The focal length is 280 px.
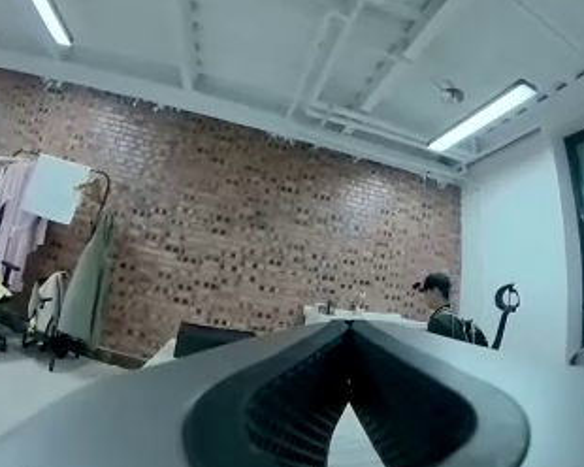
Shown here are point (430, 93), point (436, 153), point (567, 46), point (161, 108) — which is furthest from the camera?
point (436, 153)

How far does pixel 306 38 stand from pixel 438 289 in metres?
2.189

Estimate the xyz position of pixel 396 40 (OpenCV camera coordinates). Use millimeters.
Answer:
(771, -1481, 1751)

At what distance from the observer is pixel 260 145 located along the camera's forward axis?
2770mm

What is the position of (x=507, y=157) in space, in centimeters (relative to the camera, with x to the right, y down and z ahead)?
(230.4, -76.3, 241.2)

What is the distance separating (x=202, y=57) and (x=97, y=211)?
173.3cm

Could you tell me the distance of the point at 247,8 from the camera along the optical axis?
1.772 metres

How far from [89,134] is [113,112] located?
0.328 m

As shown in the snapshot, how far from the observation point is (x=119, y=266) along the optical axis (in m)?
2.409

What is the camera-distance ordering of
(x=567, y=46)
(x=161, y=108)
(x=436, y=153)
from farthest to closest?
(x=436, y=153) > (x=161, y=108) > (x=567, y=46)

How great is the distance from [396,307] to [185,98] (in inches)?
120.69

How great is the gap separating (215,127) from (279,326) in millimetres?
2009

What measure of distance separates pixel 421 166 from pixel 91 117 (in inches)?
140.78

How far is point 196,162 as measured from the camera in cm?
263.3

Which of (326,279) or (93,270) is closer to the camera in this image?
(93,270)

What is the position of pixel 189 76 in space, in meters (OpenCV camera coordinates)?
(-1.054, -1.489, 2.474)

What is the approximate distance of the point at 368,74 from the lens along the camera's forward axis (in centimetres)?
221.4

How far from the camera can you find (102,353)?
7.532 ft

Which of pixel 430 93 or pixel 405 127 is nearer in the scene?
pixel 430 93

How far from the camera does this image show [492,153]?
2.619m

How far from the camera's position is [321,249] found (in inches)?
108.41

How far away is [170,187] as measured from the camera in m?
2.562
